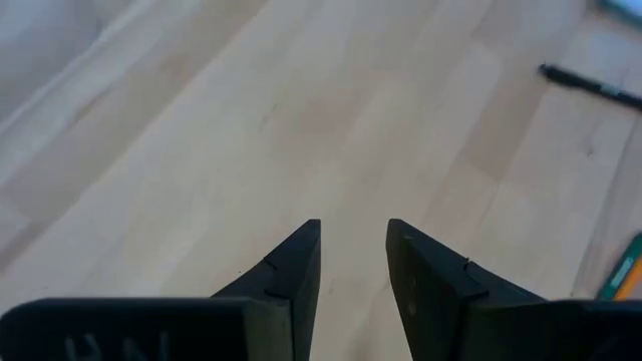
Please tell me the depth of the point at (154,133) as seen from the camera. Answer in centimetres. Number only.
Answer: 27.1
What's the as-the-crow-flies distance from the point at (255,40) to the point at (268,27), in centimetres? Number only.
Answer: 2.0
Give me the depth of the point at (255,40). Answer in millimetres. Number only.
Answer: 307
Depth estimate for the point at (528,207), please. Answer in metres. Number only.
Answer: 0.294
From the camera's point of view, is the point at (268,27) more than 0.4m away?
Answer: no
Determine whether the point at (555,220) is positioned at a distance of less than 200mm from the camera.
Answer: no
